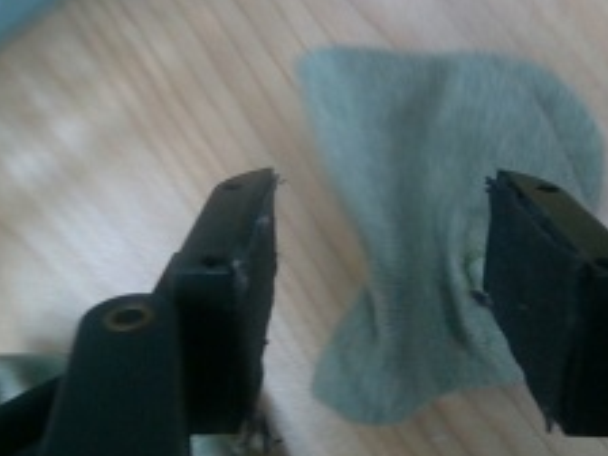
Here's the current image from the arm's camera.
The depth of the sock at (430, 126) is 14 centimeters.
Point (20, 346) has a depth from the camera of 15 centimeters.
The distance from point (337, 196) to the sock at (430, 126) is 3 centimeters.
